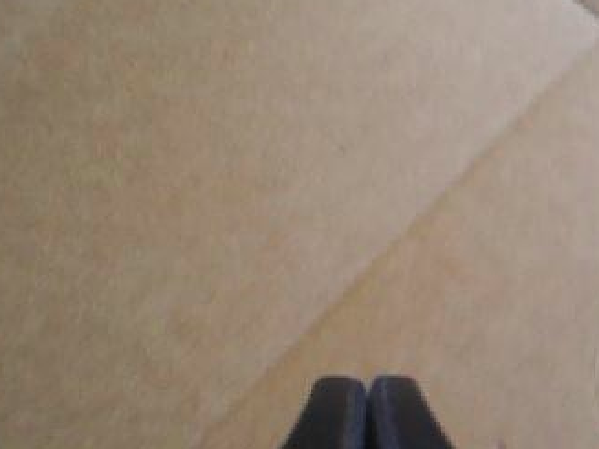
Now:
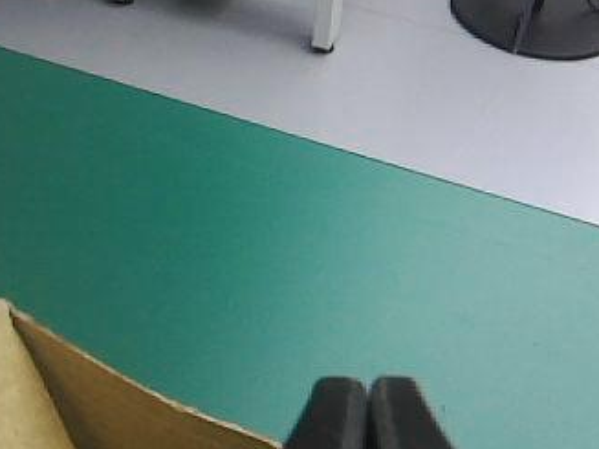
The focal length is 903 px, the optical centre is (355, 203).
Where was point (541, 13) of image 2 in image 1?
out of view
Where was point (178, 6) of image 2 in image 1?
out of view
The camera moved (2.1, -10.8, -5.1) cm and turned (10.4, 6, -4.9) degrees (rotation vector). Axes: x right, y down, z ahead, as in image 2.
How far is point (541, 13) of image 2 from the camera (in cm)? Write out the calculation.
Same point in image 1: out of view, so can't triangulate
Estimated depth ≈ 269.1 cm
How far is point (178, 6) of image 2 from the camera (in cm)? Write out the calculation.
Same point in image 1: out of view, so can't triangulate
Estimated depth ≈ 254.7 cm
